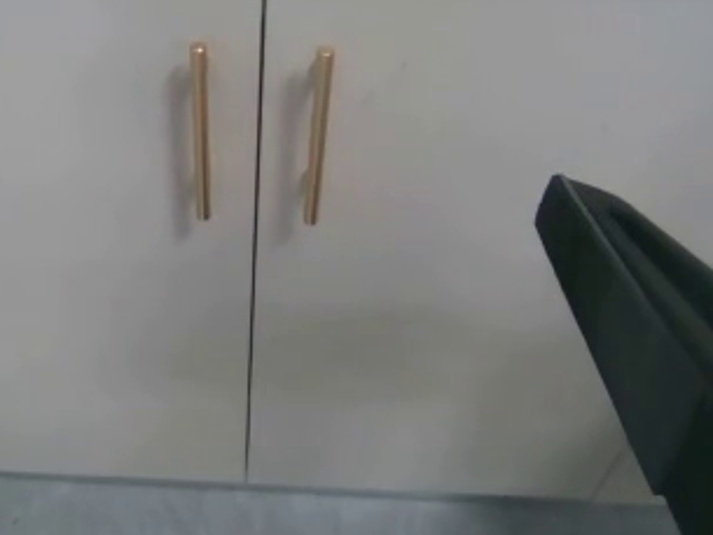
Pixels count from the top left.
Operator: Out of the spot at (513, 272) and the cabinet doors near (45, 211), which one is the farther away?
Robot: spot at (513, 272)
Operator: What is the depth value of the spot at (419, 68)? Report lengths in millimeters.
Robot: 515
Operator: How far back from the spot at (148, 131) is the spot at (115, 283) along the optical axis? Report lengths in millimeters.
Robot: 108
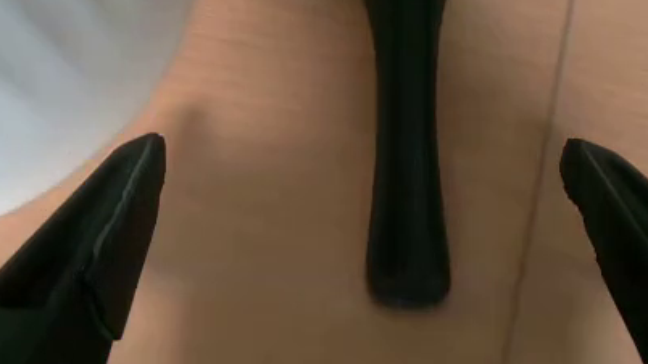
Operator: Out of the spot at (497, 45) and the spot at (568, 144), which one is the farther away?
Robot: spot at (497, 45)
Operator: What is the depth value of the black spoon near (403, 102)? Report lengths in millimeters.
Robot: 163
Operator: How far back from the spot at (160, 287) is the spot at (307, 20) along the optical axis? Report lengths in millimeters.
Robot: 28
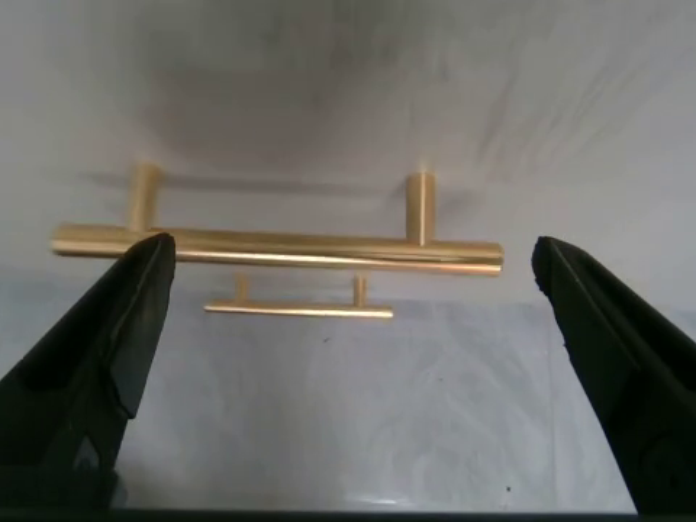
Operator: What is the depth value of the spot at (453, 384)? Report lengths in millimeters.
Robot: 545
